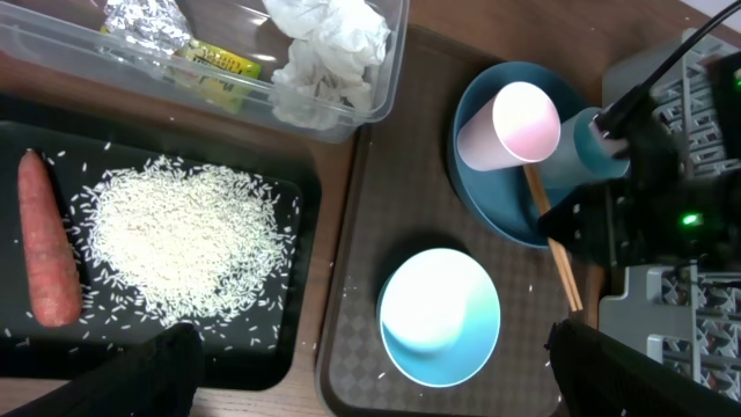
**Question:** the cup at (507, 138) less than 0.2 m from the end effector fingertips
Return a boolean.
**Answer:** False

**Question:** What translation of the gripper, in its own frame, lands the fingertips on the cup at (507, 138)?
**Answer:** The TCP reaches the cup at (507, 138) after a tool-frame translation of 0.130 m right, 0.026 m down and 0.285 m forward.

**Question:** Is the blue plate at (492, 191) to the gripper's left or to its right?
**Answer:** right

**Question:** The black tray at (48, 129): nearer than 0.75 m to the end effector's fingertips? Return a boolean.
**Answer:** True

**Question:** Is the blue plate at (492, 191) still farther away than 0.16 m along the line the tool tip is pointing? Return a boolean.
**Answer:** True

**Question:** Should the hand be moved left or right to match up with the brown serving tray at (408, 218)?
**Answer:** Right, that's it.

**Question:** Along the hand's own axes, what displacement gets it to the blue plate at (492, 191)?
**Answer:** In the end effector's own frame, reaching the blue plate at (492, 191) takes a move of 0.133 m right, 0.095 m down and 0.315 m forward.

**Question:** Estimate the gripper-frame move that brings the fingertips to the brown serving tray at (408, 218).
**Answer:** You'd move 0.036 m right, 0.106 m down and 0.272 m forward.

